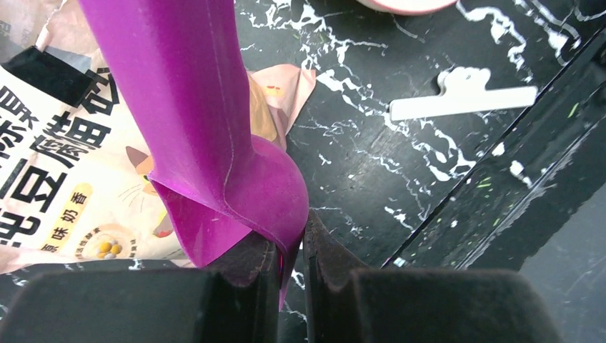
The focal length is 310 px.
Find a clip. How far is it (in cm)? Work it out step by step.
Pixel: (464, 99)
Edges: (459, 68), (464, 113)
Size in pixels = √((464 − 459)² + (113 − 68)²) = 45 px
True size ≈ 4.6 cm
Depth = focal length × true size / size in pixels = 310 × 4.6 / 45 = 31.7 cm
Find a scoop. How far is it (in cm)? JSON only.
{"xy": [193, 107], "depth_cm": 6.0}
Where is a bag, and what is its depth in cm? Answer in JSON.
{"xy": [57, 164], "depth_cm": 19.4}
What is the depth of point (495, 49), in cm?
31.8
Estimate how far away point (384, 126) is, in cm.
33.3
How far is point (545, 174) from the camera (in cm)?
33.7
